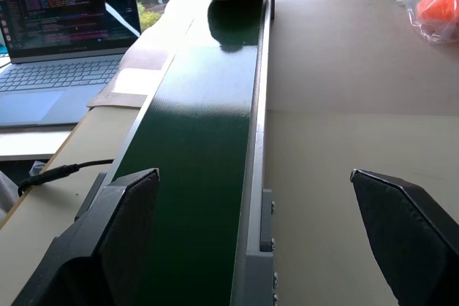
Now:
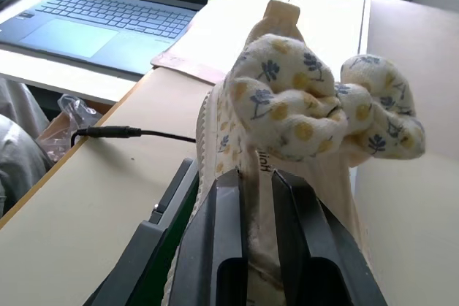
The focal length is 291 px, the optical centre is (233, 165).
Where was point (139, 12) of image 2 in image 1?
[82, 68]
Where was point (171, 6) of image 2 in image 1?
[111, 55]
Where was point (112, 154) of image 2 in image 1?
[57, 195]
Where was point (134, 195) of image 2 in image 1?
hidden
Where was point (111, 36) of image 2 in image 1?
[58, 96]
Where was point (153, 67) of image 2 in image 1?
[90, 109]
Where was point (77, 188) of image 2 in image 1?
[25, 234]
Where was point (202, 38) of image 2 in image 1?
[133, 72]
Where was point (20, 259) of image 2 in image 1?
out of view
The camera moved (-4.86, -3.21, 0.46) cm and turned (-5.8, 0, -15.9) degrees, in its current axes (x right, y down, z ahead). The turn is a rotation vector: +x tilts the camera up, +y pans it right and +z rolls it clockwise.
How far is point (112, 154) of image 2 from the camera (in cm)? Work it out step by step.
Same point in image 1: (57, 195)
Lens distortion: small
Without the rotation = (57, 195) rotated by (5.8, 0, 15.9) degrees = (59, 116)
Disparity in x = 59 - 112 = -53 px
Pixels from centre = 59 - 233 = -174 px
Depth = (focal length * move right - pixels from centre * move ahead) / disparity = (291 * (-4.86) - (-174) * 0.46) / (-53) = (-1414.26 - (-80.04)) / (-53) = -1334.22 / (-53) = 25.2 cm
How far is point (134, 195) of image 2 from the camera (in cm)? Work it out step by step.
Same point in image 1: hidden, so can't triangulate
Depth ~ 22.1 cm
